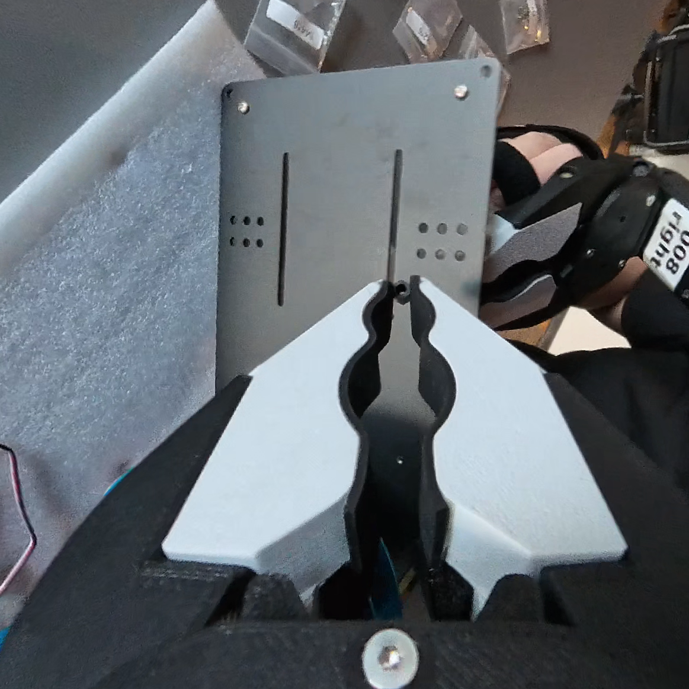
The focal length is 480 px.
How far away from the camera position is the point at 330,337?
10.9cm

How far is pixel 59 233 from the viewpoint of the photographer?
0.20 meters

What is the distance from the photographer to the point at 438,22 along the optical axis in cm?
29.8

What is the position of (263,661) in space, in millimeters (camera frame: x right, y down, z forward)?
(-8, 33, 53)

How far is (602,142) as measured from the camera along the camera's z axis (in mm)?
2531

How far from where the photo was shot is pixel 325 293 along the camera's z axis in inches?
8.38

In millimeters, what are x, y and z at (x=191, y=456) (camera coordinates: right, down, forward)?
(-24, 18, 83)

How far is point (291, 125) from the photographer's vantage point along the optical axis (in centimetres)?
21.1

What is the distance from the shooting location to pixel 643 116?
2408 millimetres

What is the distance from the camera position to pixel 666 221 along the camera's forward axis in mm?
228

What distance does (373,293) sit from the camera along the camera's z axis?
12.3 centimetres
